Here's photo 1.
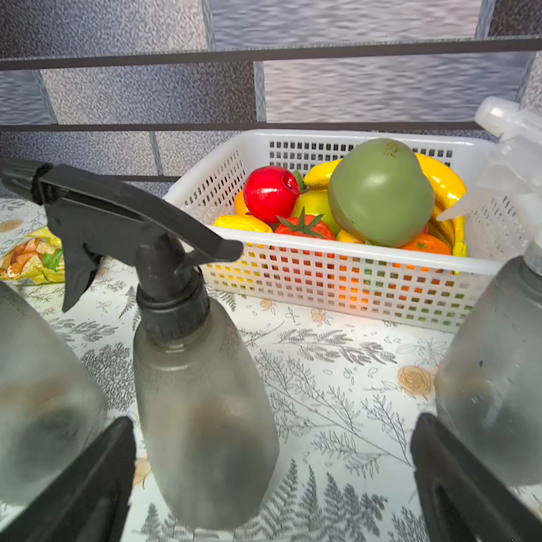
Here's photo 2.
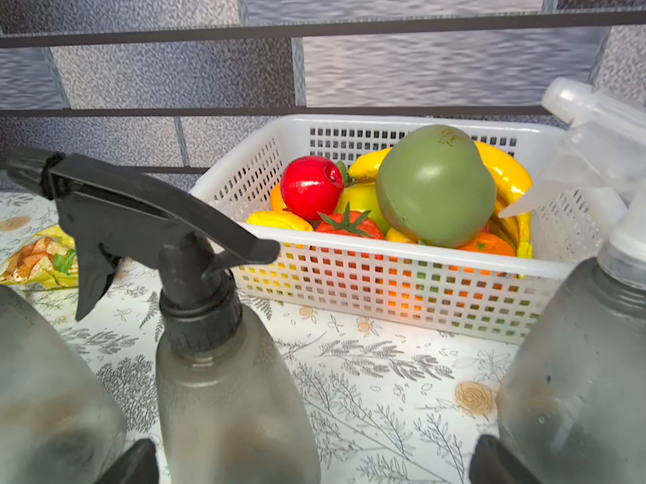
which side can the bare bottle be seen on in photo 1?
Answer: left
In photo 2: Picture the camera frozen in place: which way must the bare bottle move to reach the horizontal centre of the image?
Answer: right
